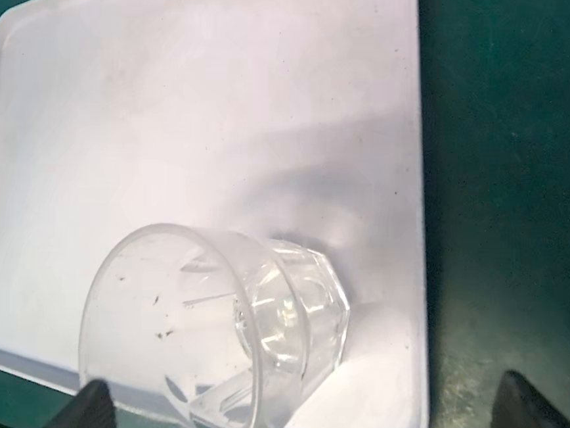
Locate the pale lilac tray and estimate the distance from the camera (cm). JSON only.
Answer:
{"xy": [205, 92], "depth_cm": 26.9}

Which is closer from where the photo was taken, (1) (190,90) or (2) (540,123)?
(2) (540,123)

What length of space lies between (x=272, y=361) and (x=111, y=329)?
0.241ft

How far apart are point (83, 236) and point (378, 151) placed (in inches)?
8.85

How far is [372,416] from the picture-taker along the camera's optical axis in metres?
0.215

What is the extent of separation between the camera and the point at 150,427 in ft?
0.592

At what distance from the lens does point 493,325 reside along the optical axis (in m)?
0.190

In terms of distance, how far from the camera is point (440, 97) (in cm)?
19.9

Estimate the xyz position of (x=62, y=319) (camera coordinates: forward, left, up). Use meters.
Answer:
(0.335, 0.159, -0.068)

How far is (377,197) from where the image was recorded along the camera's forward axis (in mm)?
213

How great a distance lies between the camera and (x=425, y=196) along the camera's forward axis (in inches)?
8.01

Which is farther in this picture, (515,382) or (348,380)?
(348,380)

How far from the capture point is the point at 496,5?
0.186m

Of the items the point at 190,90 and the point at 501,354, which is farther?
the point at 190,90

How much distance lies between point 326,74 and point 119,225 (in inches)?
6.80

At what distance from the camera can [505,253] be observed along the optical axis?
0.613 ft

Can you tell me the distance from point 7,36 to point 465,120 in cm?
40.0

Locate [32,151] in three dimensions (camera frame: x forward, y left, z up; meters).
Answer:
(0.362, 0.205, 0.050)
